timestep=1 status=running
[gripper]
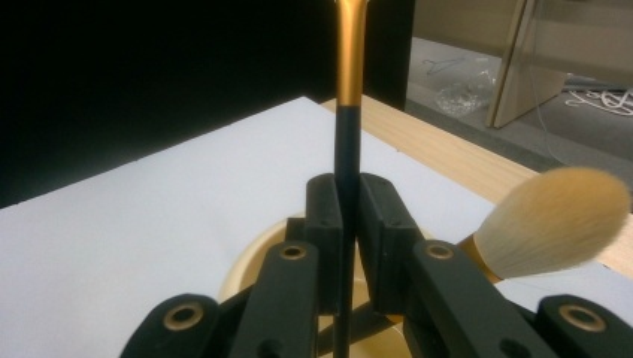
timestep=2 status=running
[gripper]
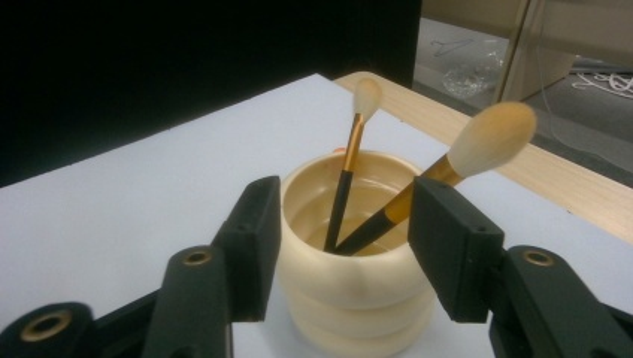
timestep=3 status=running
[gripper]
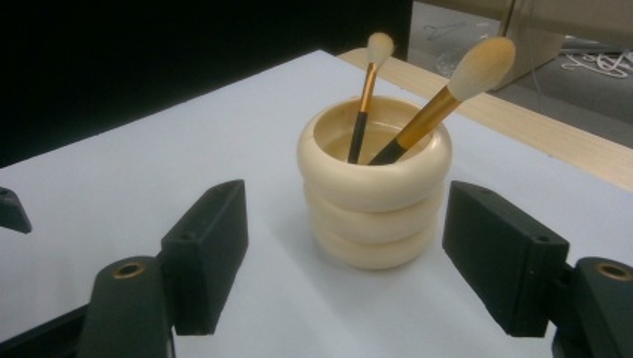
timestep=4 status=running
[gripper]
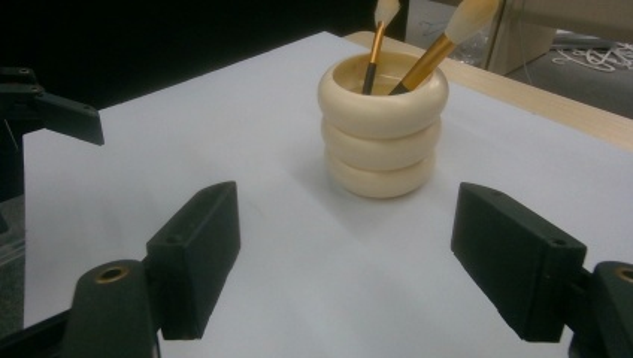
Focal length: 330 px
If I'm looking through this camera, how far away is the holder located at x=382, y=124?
0.232m, roughly.

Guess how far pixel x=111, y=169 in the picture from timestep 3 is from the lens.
Roughly 0.382m.

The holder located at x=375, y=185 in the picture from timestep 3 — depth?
About 0.185m from the camera.

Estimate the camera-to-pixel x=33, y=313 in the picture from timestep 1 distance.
Approximately 0.243m.

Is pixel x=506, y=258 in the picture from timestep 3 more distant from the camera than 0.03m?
Yes

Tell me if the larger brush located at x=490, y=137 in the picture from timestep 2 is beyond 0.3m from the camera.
No

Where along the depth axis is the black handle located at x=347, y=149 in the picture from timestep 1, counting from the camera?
Approximately 0.094m.

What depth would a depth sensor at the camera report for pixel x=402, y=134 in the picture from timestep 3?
Somewhere near 0.214m.

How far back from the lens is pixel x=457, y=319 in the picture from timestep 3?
0.215m, roughly.

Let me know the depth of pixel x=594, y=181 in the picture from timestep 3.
About 0.289m from the camera.

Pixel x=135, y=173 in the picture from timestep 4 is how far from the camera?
Roughly 0.353m.

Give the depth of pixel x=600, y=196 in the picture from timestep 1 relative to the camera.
I'd say 0.075m.

